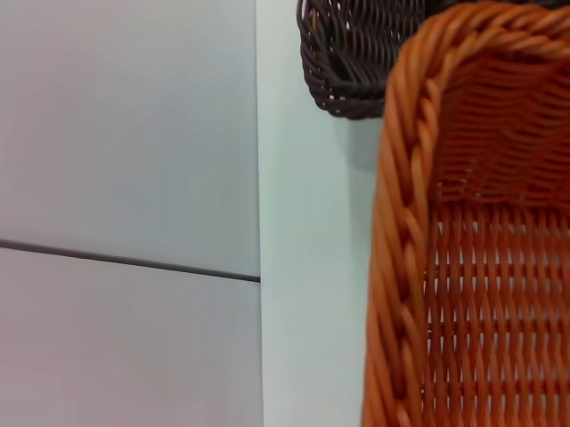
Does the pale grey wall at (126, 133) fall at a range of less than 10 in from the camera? no
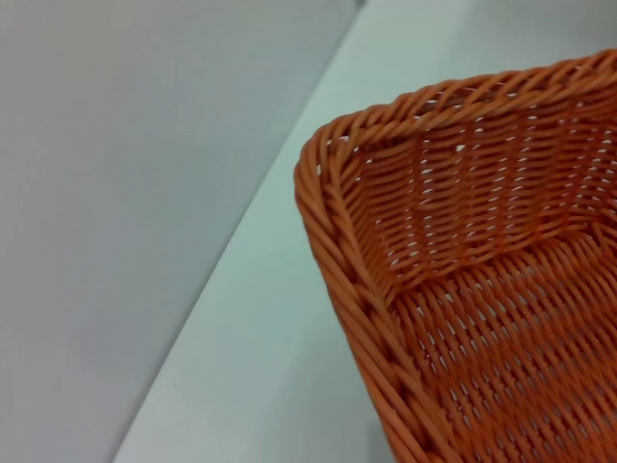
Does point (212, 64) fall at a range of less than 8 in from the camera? no
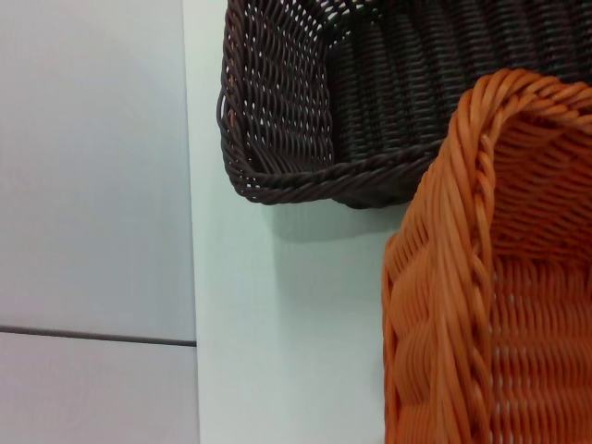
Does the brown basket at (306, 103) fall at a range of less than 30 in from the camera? yes
